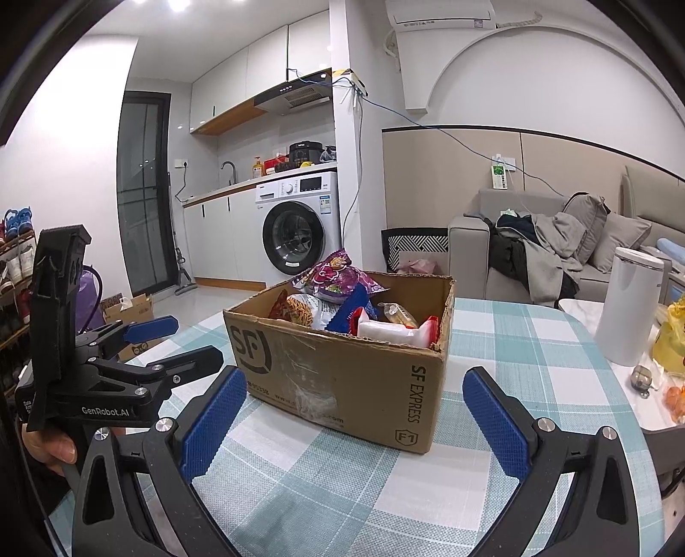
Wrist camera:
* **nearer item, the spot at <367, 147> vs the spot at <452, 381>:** spot at <452, 381>
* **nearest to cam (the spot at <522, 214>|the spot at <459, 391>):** spot at <459, 391>
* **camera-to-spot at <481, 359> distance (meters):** 0.30
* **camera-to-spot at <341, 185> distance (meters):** 1.46
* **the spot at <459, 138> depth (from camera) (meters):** 1.55
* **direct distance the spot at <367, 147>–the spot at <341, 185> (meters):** 0.35
